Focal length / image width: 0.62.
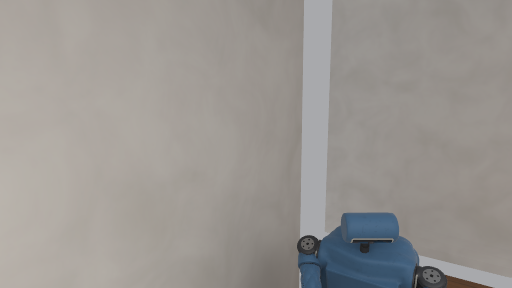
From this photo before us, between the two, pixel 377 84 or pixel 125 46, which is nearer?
pixel 125 46

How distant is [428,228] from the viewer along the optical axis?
3173 millimetres

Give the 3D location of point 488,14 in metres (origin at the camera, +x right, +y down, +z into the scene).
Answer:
(1.891, -1.053, 2.636)

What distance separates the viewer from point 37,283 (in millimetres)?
851

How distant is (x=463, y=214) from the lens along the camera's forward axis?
2.991m

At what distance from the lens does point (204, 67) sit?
132.1cm

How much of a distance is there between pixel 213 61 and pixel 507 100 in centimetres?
260.4

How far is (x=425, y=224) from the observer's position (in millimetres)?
3181

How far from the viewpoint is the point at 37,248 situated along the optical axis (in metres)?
0.842

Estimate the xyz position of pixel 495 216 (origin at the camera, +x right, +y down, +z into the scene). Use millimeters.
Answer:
(2115, 640, 2862)

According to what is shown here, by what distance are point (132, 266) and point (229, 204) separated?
56.1cm

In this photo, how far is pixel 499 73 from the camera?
8.751 feet

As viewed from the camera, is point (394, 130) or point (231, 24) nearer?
point (231, 24)

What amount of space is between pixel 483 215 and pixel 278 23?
2.572 m

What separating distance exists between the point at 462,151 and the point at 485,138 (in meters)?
0.204

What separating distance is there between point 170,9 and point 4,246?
86.1 centimetres

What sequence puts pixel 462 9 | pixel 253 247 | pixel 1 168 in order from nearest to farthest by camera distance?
pixel 1 168, pixel 253 247, pixel 462 9

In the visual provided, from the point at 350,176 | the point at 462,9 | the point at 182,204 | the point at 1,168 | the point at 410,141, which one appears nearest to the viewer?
the point at 1,168

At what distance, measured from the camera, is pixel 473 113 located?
2811 mm

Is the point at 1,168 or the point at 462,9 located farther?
the point at 462,9

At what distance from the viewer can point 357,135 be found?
3.374 meters

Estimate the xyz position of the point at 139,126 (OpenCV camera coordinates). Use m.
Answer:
(-0.387, -0.058, 1.077)

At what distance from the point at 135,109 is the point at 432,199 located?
2.994 metres
